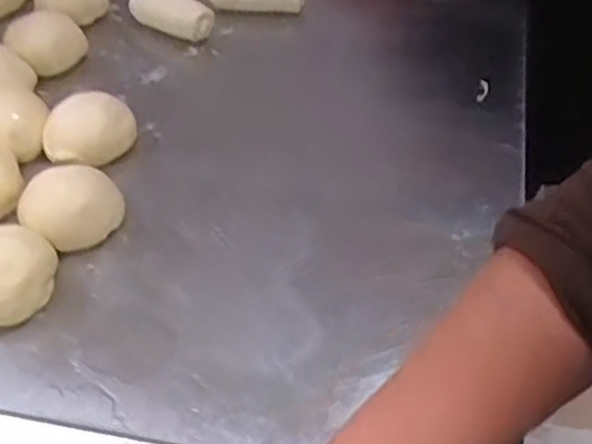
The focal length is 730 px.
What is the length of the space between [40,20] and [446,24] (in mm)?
395

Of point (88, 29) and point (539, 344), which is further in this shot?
point (88, 29)

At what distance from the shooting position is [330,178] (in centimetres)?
61.6

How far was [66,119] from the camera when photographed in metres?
0.560

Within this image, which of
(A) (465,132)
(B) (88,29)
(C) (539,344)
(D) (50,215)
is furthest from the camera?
(B) (88,29)

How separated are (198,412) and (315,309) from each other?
0.334ft

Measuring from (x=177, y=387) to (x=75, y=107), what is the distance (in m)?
0.237

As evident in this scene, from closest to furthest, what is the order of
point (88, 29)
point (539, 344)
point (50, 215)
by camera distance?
point (539, 344) < point (50, 215) < point (88, 29)

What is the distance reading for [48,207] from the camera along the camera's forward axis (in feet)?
1.633

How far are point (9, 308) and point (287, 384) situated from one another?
18.3 cm

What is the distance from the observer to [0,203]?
0.532 meters

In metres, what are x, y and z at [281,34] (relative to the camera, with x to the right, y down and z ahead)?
(-0.014, -0.179, 0.702)

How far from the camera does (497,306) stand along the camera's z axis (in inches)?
13.40

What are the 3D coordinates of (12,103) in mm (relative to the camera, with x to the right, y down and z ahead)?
(-222, -93, 585)

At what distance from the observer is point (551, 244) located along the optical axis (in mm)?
337

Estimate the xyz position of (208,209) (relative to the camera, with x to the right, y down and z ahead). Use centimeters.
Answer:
(-6.5, -1.0, 55.1)

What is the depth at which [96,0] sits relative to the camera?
27.83 inches

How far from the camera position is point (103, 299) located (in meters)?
0.496

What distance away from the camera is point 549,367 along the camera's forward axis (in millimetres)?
336

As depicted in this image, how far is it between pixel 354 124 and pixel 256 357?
284 millimetres

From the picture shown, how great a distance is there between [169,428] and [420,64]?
0.441m

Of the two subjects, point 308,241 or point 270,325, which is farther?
point 308,241
